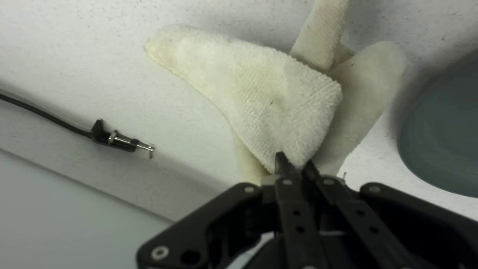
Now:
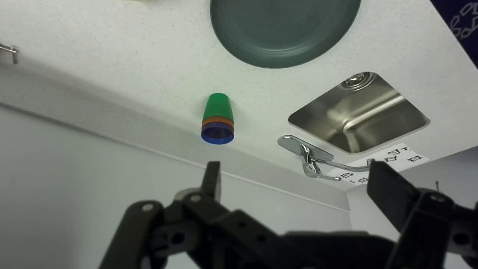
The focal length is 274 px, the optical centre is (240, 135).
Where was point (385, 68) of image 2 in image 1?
out of view
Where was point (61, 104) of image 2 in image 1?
[186, 203]
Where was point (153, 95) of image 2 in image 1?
hidden
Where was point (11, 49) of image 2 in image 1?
[149, 148]
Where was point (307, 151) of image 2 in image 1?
out of view
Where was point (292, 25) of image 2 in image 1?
out of view
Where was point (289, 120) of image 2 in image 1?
out of view
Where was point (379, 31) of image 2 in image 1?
out of view
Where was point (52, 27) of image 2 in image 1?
[188, 130]
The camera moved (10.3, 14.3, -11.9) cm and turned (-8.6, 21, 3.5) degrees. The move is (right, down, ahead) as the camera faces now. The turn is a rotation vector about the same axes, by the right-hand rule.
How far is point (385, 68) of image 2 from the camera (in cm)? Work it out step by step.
Same point in image 1: out of view, so can't triangulate
Depth: about 61.8 cm
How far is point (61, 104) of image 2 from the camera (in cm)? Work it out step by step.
Same point in image 1: (186, 203)
Lens distortion: small
Corrected for the turn = (186, 203) rotated by (8.6, -21, -3.5) degrees = (75, 174)
Parallax in y = 174 - 104 = 70 px
Pixels from centre = 174 - 135 = 39 px
Depth = (focal length * move down - pixels from centre * move ahead) / parallax = (274 * 14.3 - 39 * (-11.9)) / 70 = (3918.2 - (-464.1)) / 70 = 4382.3 / 70 = 62.6 cm
